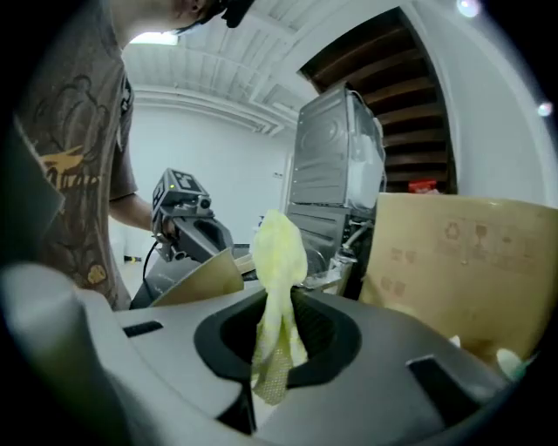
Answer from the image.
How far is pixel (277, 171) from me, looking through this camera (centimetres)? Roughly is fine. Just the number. 250
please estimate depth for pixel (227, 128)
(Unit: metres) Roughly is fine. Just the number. 1.89
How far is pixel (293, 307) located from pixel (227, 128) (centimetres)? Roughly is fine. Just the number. 257
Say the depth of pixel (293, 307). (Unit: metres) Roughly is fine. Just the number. 0.09
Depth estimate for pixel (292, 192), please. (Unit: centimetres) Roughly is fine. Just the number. 96
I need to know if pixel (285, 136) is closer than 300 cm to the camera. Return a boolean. true
